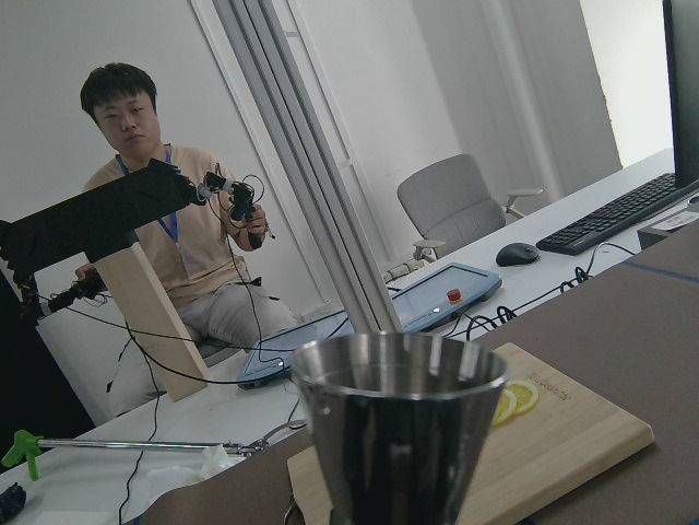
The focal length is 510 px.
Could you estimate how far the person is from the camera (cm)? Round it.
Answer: Roughly 167cm from the viewpoint.
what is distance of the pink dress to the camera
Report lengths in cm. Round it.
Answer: I don't see a pink dress.
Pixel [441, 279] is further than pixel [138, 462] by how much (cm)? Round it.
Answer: Close to 18cm.
